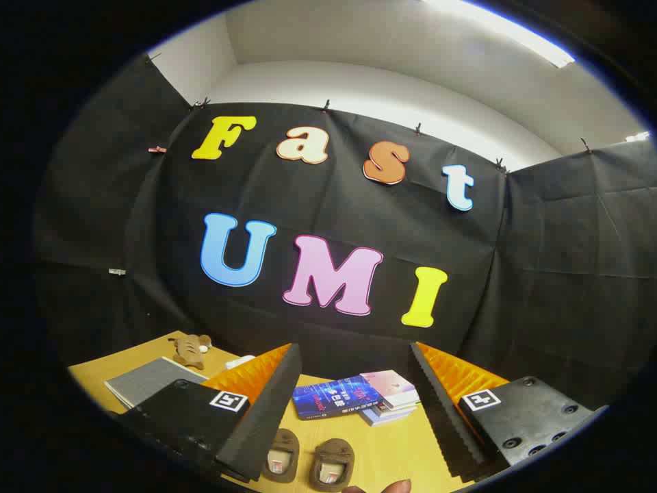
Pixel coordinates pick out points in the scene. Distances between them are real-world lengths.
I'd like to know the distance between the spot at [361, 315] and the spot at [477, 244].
Estimated: 734 millimeters.
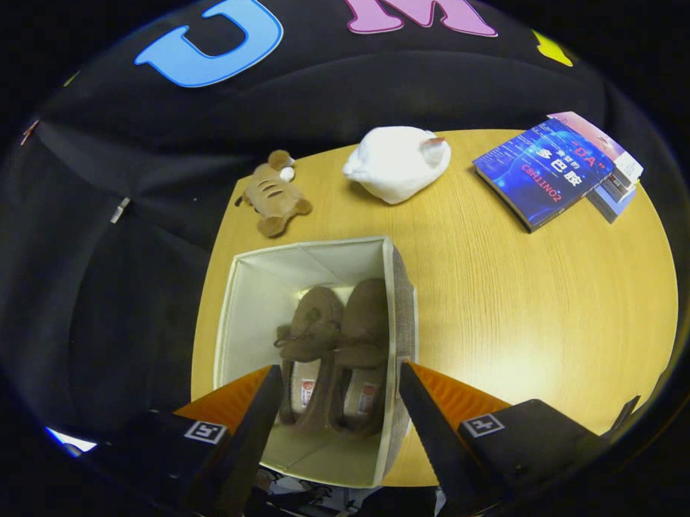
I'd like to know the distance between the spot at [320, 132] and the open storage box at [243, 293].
Estimated: 547 millimeters.
